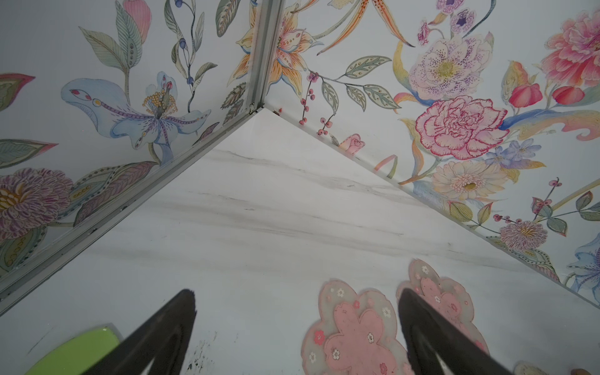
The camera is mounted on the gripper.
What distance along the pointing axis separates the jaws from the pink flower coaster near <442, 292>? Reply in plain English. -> Along the tool axis, the pink flower coaster near <442, 292> sits beyond the tool tip by 18.2cm.
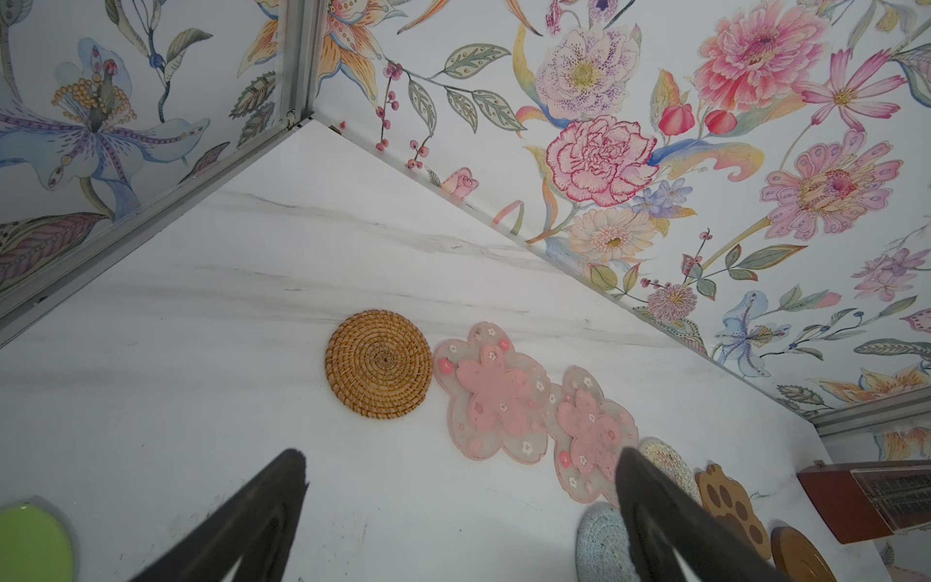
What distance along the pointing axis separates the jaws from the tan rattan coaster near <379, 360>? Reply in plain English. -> Along the tool axis, the tan rattan coaster near <379, 360> sits beyond the tool tip by 20.0cm.
